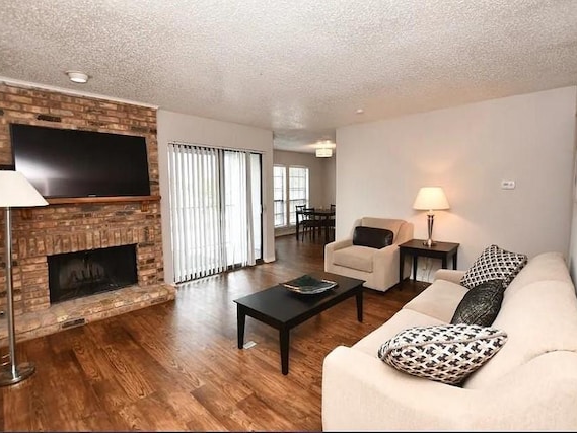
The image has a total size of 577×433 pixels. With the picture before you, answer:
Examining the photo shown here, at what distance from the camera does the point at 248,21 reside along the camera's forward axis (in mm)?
1838

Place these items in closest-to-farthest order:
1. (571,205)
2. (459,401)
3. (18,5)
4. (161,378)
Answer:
(459,401) → (18,5) → (161,378) → (571,205)

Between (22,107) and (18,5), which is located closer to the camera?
(18,5)

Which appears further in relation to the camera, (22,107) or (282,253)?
(282,253)

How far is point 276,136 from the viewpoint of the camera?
6.01 metres

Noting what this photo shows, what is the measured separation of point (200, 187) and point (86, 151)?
4.91 feet

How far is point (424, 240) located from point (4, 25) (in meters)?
4.54

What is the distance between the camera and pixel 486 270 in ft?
8.28

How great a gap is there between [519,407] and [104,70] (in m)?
3.30

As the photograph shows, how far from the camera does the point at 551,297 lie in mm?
1441

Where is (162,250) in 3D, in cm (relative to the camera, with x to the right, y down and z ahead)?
(-164, 45, 398)

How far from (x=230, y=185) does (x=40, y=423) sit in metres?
3.74

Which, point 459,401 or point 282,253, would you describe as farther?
point 282,253

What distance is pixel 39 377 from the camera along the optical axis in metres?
2.11

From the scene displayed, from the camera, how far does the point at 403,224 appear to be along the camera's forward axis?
425 centimetres

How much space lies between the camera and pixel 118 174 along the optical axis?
11.3 ft

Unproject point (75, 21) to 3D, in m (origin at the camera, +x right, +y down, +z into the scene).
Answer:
(-1.27, -1.16, 1.82)

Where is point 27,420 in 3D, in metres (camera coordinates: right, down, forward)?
(-1.38, 1.08, 1.61)

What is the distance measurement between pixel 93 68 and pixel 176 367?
2486 mm

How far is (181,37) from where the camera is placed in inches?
79.1

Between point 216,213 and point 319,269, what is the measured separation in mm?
1870

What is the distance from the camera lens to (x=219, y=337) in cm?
272

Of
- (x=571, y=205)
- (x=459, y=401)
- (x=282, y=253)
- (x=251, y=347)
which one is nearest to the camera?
(x=459, y=401)
